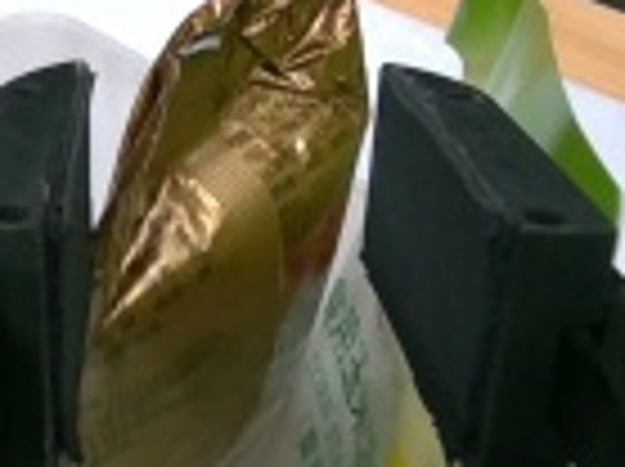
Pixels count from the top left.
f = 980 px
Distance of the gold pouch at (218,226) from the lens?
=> around 4.8 inches
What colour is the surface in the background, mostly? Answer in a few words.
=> Mostly white
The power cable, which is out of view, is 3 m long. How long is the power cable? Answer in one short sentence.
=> The power cable is 3 m long.
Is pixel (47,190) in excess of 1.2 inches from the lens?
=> yes
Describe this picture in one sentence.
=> Two dark gripper jaws sit on either side of a shiny, crinkled gold wrapper, with a whitish wrapper with green printing beside it and something green behind the right jaw.
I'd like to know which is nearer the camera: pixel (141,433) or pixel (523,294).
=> pixel (523,294)
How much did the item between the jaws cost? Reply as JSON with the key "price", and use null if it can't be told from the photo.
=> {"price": null}
